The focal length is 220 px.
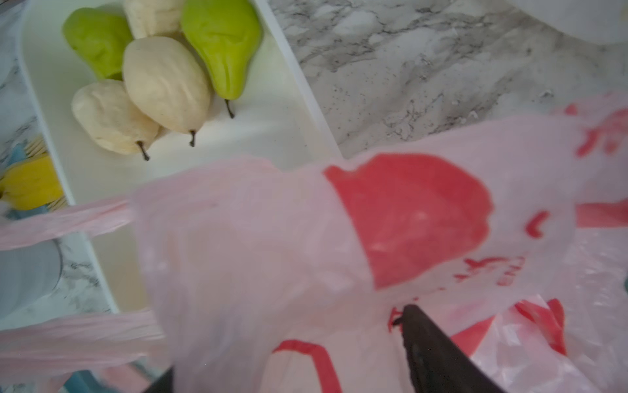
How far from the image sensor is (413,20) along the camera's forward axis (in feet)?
0.731

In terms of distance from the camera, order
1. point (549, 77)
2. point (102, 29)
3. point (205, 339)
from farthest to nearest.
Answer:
point (102, 29) > point (549, 77) > point (205, 339)

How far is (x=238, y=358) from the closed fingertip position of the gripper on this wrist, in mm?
33

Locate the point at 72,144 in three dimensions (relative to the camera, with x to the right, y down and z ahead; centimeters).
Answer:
(-25.1, -4.8, 22.6)

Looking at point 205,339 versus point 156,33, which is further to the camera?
point 156,33

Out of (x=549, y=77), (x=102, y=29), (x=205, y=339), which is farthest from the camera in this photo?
(x=102, y=29)

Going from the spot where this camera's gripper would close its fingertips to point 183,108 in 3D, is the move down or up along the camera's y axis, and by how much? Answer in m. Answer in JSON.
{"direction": "up", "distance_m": 0.126}

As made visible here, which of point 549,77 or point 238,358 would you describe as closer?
point 238,358

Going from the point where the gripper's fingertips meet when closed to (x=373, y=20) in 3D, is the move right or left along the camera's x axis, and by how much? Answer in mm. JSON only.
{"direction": "right", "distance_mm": 60}

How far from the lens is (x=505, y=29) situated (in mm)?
207

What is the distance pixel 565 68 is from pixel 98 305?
0.579m

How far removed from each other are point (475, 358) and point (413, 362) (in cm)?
9.6

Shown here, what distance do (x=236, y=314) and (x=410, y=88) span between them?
237mm

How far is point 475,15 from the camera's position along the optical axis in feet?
0.697

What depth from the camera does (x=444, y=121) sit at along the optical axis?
21.6cm

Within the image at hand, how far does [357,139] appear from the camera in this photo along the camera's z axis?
0.232m

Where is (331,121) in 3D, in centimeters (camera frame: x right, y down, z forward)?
(1.7, -7.4, 23.7)

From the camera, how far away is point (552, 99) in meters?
0.200

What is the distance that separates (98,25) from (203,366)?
0.320 m

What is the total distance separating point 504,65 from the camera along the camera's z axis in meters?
0.207

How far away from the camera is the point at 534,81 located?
0.664ft

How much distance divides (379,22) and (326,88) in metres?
0.082

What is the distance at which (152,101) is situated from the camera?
0.201m

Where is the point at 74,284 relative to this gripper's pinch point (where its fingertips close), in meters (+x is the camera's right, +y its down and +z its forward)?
(-0.332, 0.063, 0.206)

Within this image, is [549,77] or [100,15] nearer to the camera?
[549,77]

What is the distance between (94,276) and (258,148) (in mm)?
282

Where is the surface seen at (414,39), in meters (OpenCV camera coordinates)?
(0.101, -0.147, 0.222)
